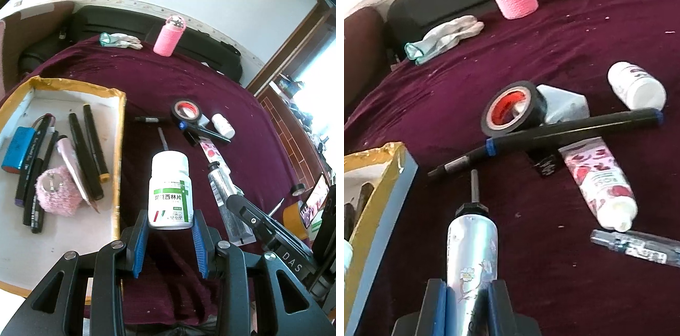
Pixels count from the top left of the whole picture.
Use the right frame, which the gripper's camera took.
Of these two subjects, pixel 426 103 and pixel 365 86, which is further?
pixel 365 86

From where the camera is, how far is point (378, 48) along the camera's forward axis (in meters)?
1.653

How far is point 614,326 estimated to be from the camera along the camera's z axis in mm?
149

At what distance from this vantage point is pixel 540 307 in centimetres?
17.3

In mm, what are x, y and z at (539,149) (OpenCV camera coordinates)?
(22, -15, 256)

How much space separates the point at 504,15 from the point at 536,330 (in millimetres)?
657

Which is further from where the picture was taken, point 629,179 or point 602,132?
point 602,132

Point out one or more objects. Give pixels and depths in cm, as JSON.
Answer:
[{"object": "flat silver tube", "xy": [472, 284], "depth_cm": 11.9}]

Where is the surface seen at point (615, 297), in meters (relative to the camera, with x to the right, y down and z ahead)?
(0.060, 0.069, 0.162)

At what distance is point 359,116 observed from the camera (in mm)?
513

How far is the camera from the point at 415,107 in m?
0.470

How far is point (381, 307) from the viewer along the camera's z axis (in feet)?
0.684

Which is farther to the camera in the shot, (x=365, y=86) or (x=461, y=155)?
(x=365, y=86)

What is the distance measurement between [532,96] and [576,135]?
0.051m

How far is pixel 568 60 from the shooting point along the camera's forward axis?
38.3cm

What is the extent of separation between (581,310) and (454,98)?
339 millimetres

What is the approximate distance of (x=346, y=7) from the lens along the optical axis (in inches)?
69.08

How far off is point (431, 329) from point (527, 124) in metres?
0.196
